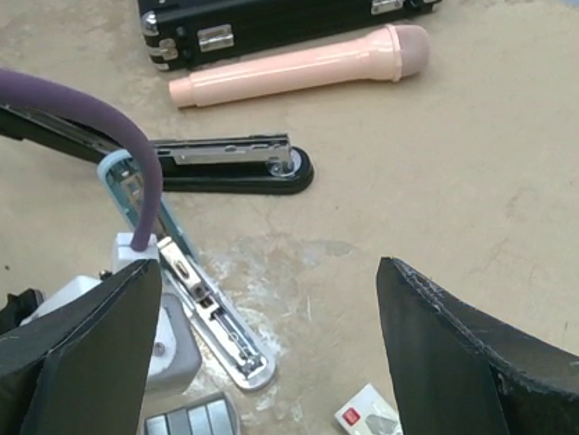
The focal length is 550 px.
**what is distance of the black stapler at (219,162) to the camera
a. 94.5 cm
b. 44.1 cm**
b

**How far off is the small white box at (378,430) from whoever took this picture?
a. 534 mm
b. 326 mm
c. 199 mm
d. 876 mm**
b

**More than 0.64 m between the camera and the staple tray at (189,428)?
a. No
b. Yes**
a

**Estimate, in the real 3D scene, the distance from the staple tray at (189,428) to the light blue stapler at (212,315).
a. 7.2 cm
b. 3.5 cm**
a

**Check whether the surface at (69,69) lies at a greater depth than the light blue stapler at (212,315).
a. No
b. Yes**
b

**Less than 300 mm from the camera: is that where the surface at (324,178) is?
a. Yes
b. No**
b

